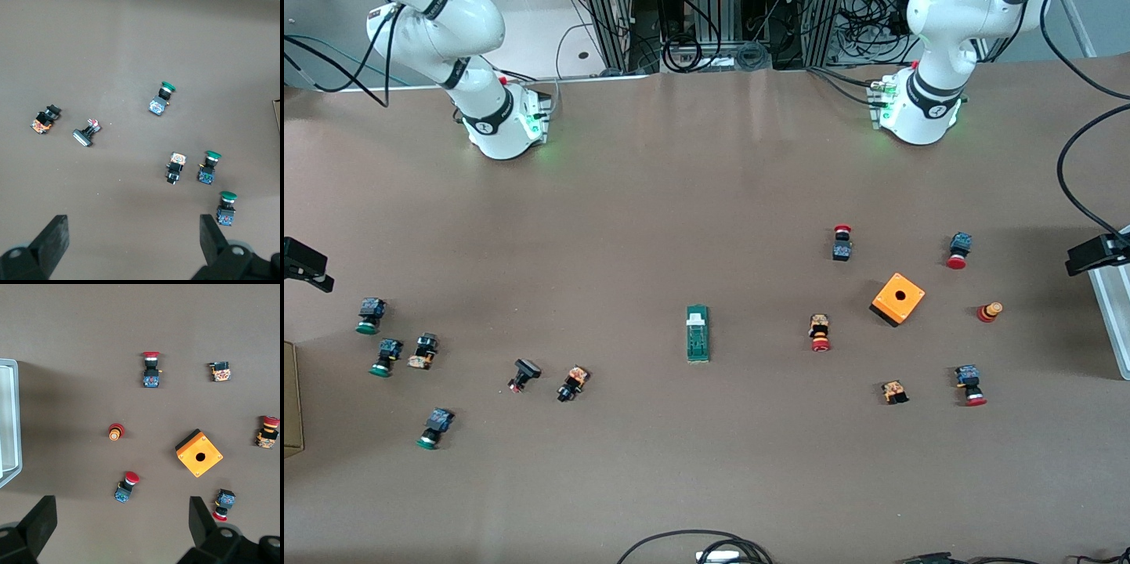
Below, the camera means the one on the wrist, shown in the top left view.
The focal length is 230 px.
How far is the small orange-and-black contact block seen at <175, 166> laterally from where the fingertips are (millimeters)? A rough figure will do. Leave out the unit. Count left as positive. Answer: -78
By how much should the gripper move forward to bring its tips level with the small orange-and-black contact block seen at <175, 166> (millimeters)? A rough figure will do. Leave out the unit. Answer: 383
